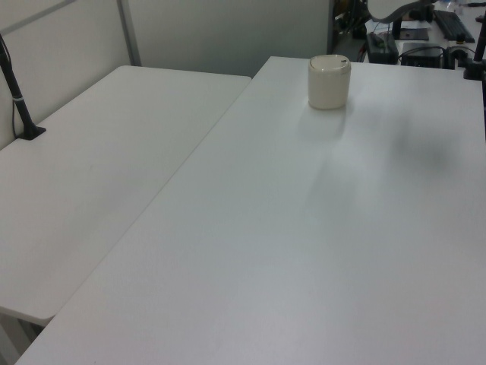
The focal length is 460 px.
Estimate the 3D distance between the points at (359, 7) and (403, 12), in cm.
20.6
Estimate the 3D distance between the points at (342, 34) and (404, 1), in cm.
34.9
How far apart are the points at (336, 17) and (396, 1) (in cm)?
27.4
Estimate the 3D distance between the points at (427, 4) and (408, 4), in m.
0.043
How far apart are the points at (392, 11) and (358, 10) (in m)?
0.201
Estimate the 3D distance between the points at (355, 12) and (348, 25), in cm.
6.5
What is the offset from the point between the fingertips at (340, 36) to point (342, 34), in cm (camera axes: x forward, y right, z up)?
-2.5, 0.2, -0.3
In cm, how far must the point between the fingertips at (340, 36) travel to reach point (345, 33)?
3.2
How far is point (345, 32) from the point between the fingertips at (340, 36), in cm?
3.6
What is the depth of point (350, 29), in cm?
137.1
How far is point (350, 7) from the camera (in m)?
1.276
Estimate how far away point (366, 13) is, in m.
1.273
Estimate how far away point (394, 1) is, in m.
1.062
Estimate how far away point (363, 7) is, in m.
1.252
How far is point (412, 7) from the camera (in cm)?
104.7
